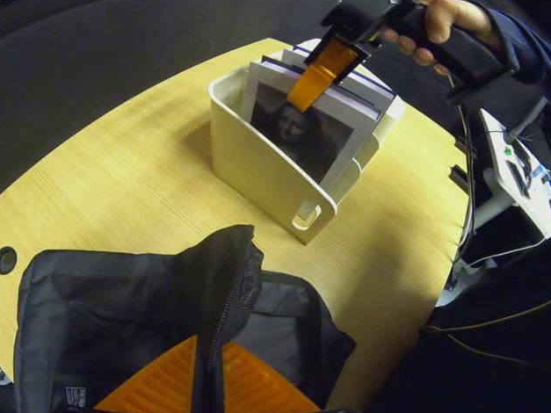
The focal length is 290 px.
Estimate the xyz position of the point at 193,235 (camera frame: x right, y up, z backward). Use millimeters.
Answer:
(-122, -48, -406)

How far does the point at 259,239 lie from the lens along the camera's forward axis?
0.429 meters

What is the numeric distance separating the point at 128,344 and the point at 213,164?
1.091 ft

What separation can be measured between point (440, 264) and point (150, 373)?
0.576 metres

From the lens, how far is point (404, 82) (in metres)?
1.058

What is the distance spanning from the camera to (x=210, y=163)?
48.2 centimetres

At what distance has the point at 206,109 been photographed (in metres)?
0.549

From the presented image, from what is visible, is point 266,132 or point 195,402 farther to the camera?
point 266,132

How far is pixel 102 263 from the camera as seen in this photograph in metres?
0.297

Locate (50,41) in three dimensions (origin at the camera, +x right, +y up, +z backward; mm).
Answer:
(-284, 285, -234)

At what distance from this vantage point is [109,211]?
0.391 m

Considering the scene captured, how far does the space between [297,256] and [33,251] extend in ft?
1.412

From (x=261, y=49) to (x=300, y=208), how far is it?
0.627 metres

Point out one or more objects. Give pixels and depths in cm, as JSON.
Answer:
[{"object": "white bookshelf", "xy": [268, 173], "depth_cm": 37.1}, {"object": "table", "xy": [132, 165], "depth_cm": 44.5}, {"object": "portrait cover", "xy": [300, 134], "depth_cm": 33.4}]

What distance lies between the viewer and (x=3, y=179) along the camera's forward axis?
32.8cm

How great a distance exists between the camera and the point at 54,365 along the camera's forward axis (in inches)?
7.61

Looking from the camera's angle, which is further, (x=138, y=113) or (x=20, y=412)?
(x=138, y=113)
